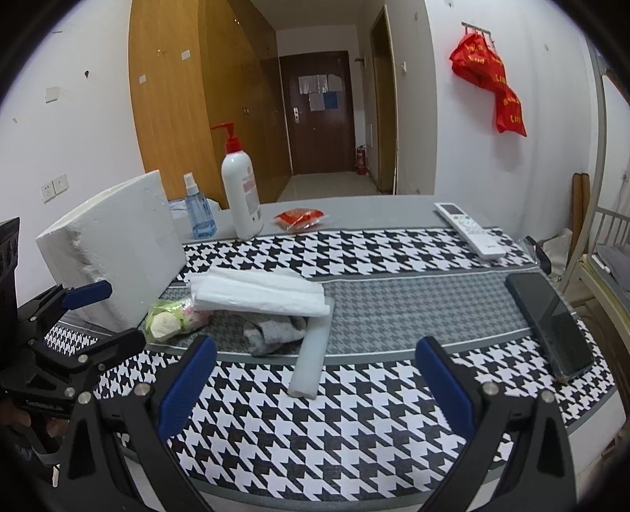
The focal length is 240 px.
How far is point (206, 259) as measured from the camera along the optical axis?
364 millimetres

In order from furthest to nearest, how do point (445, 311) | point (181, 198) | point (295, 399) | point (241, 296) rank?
point (181, 198), point (445, 311), point (241, 296), point (295, 399)

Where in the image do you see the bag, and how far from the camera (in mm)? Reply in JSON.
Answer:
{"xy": [168, 320], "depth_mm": 214}

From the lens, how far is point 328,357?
20.3 centimetres

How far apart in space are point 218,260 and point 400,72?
188.5cm

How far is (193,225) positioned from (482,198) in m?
1.494

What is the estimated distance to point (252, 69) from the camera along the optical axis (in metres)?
1.682

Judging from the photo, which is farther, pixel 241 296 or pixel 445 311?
pixel 445 311

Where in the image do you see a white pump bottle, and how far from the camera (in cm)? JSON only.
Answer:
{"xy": [241, 196], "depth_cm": 35.8}

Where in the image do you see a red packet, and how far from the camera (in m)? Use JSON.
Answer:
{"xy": [301, 217], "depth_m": 0.390}

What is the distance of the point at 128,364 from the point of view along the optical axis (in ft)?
0.642

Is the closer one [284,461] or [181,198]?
[284,461]

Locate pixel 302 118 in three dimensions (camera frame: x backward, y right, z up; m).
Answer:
(-3.191, -0.193, 2.286)

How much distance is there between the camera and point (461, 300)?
23.5 cm

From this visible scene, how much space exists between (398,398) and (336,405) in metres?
0.049

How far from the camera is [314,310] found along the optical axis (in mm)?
209

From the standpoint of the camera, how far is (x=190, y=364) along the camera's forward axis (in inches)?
3.23

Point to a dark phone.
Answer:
(549, 321)

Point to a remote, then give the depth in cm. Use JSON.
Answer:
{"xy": [469, 231], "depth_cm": 31.9}

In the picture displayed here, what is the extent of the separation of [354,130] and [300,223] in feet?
11.749

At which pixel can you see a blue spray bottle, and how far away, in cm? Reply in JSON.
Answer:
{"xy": [199, 210], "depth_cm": 40.6}

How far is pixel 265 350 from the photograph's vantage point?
0.203 m

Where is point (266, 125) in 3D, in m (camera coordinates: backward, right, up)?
(-2.282, -0.540, 1.565)
